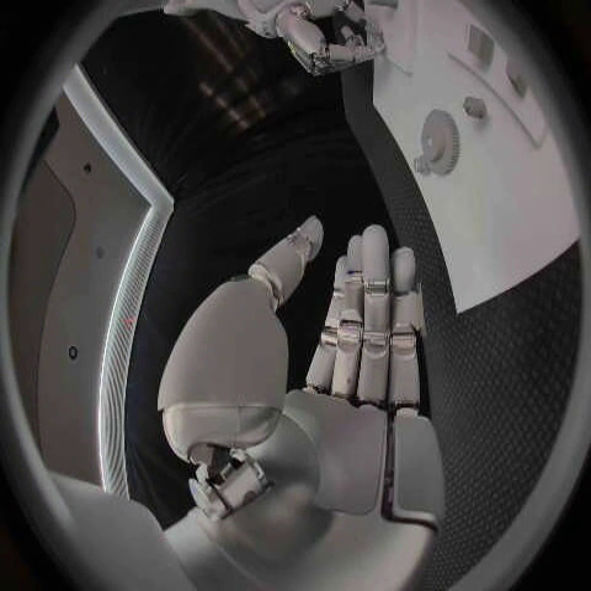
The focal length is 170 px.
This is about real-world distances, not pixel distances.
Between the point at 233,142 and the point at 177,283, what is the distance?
1.066 meters

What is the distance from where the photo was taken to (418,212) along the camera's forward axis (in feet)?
0.704

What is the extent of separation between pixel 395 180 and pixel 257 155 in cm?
134.8

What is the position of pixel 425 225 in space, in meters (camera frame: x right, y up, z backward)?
(0.198, 0.086, -0.201)

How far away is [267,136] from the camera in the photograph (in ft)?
3.865

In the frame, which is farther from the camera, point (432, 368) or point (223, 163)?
point (223, 163)

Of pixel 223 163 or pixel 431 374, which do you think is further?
pixel 223 163

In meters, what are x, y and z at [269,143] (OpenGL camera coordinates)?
(-0.244, 1.056, -1.197)

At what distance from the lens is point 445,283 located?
168 millimetres

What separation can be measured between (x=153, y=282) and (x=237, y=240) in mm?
951

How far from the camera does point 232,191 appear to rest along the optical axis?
119.7 centimetres

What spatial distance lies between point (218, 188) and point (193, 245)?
1.497 ft

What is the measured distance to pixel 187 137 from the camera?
3.016 feet

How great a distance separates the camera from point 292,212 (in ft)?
3.352

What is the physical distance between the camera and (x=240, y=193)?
1.168 meters

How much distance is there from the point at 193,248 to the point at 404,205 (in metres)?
1.373

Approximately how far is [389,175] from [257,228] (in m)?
0.908

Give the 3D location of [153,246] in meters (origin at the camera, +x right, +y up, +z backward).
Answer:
(-1.319, 0.356, -1.153)

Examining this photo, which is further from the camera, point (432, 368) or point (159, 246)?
point (159, 246)

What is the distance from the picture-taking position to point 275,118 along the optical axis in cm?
106.0

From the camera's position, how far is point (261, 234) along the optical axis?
1037 millimetres
